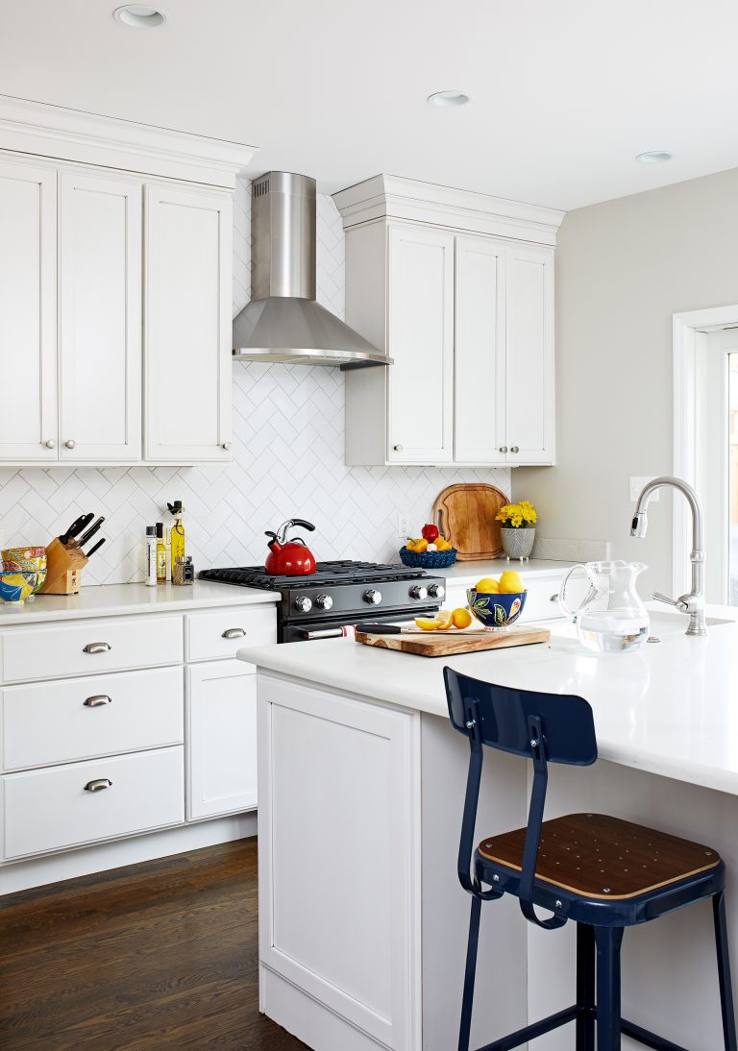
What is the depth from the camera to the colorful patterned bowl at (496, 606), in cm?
244.5
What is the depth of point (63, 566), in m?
3.588
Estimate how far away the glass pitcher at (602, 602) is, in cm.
229.3
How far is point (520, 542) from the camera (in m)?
4.965
